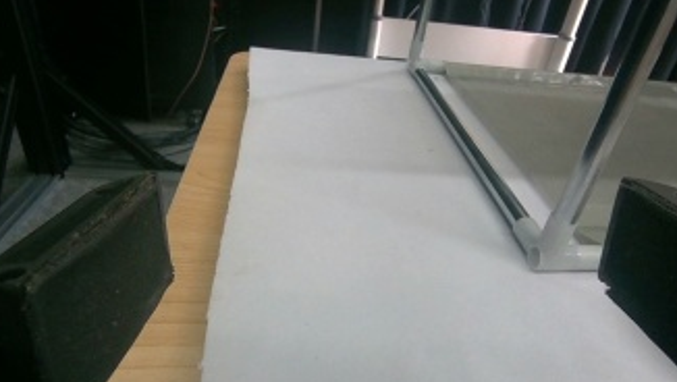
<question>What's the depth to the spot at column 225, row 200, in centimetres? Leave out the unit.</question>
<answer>22.7</answer>
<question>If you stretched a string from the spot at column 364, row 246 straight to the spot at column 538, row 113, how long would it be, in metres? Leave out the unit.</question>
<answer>0.233</answer>
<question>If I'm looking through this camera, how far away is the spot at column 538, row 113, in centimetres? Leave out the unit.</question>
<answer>35.8</answer>
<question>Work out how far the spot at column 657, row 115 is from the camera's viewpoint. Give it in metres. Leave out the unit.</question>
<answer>0.391</answer>
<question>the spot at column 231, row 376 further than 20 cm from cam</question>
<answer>No.</answer>
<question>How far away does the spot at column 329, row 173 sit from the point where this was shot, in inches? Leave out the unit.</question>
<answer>9.9</answer>
